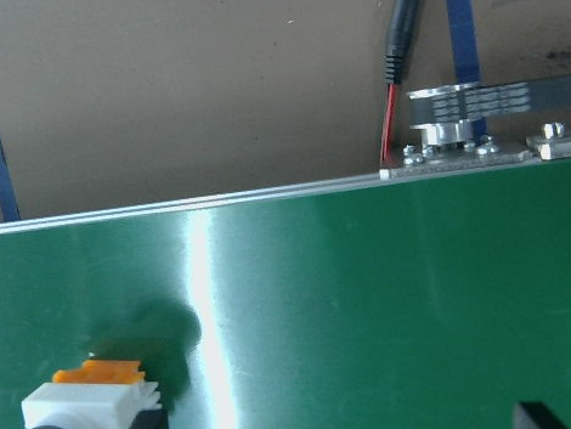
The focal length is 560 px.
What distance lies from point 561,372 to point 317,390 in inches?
3.40

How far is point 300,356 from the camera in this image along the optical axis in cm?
21.2

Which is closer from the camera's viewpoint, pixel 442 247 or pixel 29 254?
pixel 442 247

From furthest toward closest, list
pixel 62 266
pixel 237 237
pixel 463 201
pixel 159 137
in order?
pixel 159 137
pixel 62 266
pixel 237 237
pixel 463 201

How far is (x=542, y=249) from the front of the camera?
0.607ft

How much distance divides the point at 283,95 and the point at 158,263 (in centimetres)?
9.9

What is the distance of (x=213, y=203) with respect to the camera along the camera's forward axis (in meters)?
0.209

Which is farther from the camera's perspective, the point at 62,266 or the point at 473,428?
the point at 62,266

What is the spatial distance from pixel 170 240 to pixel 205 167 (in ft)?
0.234

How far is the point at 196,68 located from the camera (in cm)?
26.9

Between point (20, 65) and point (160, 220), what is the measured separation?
5.44 inches

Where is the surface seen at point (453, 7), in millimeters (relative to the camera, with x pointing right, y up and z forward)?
(72, 89, 239)

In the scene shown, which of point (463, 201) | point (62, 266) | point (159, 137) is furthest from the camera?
point (159, 137)

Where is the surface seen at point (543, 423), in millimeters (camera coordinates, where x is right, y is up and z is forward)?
(60, -49, 130)

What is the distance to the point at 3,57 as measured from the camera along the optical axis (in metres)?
0.288

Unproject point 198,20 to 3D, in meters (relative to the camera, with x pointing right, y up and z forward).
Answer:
(-0.041, 0.091, 0.263)

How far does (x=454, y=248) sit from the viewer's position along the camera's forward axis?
0.627 ft

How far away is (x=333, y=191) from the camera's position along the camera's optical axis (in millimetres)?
196

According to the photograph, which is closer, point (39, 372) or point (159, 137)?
point (39, 372)

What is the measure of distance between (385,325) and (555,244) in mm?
64

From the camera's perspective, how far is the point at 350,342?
0.678 feet

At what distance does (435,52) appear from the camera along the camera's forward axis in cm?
24.4

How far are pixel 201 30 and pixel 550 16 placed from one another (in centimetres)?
15.4
